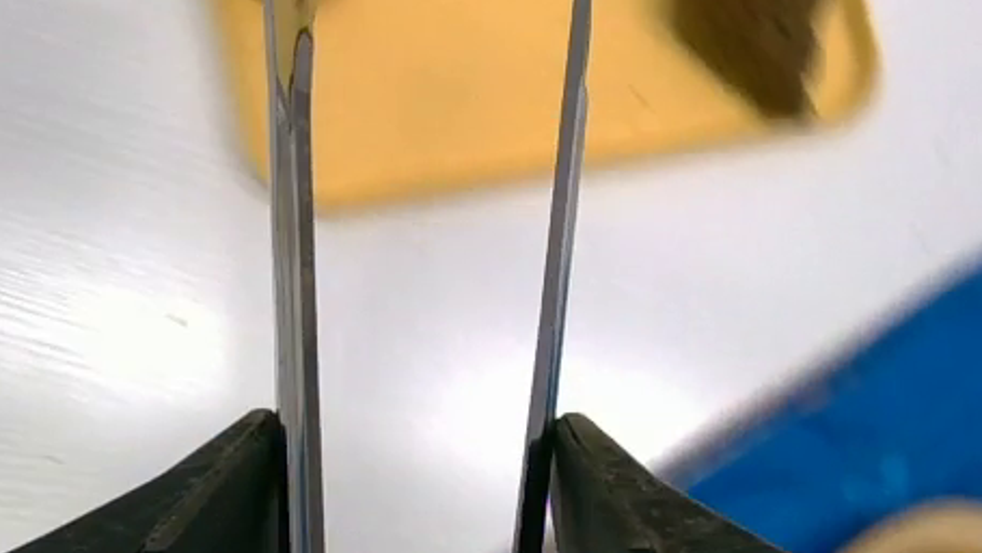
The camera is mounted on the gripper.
| the yellow tray near (443, 24) from gripper fingertips (cm) | 25.2 |
